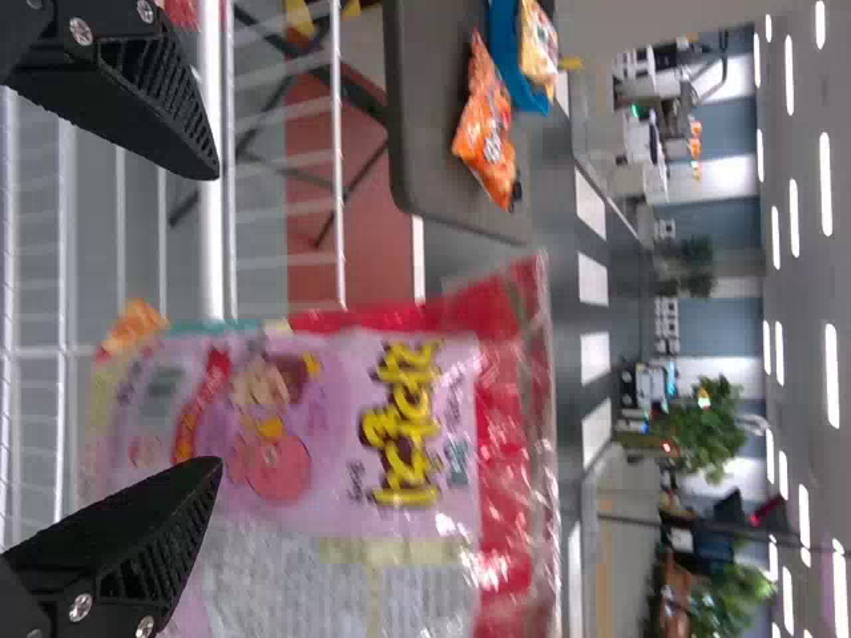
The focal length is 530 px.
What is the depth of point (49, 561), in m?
0.097
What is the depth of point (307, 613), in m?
0.191
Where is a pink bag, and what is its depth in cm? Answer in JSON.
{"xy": [334, 439], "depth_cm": 19.6}
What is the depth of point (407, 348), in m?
0.204
